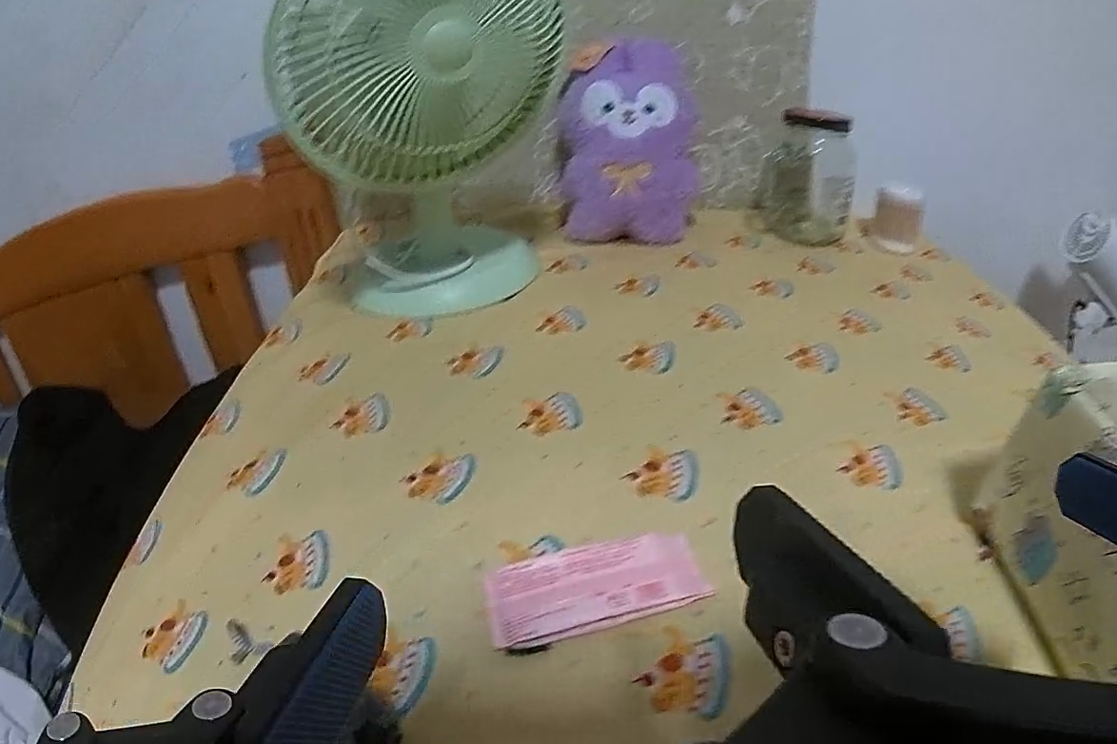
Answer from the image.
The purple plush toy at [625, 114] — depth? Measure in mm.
505 mm

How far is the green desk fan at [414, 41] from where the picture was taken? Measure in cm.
28.7 cm

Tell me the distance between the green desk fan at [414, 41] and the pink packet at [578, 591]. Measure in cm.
32.1 cm

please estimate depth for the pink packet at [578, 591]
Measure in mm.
232 mm

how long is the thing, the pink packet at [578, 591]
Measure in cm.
9.1 cm

